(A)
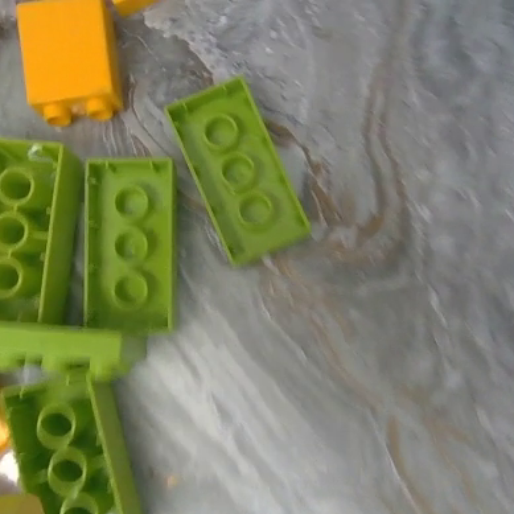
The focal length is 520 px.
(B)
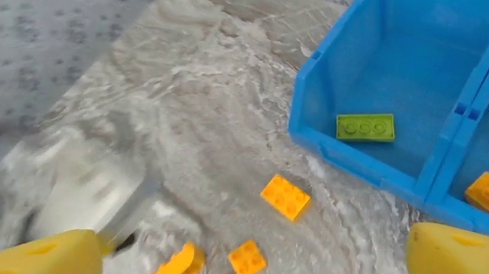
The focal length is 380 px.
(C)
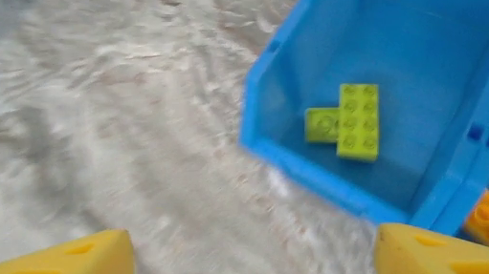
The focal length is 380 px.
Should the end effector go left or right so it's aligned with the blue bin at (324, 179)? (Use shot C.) Right.
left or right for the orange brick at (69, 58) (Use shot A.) Left.
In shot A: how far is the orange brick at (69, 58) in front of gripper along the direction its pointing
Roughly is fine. Approximately 6 inches.
